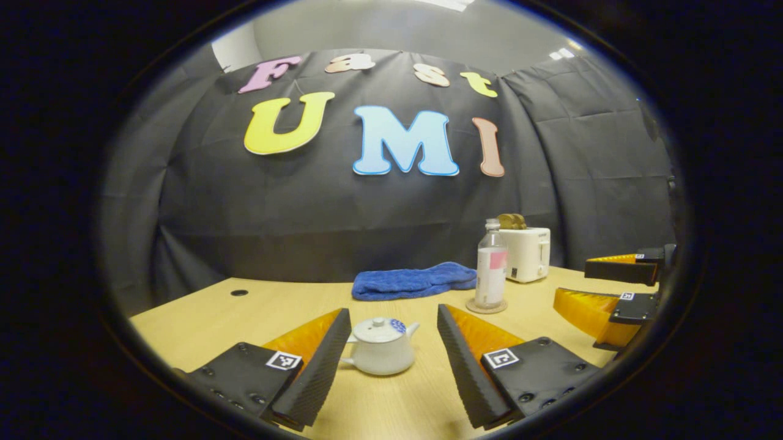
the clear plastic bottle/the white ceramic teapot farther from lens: The clear plastic bottle
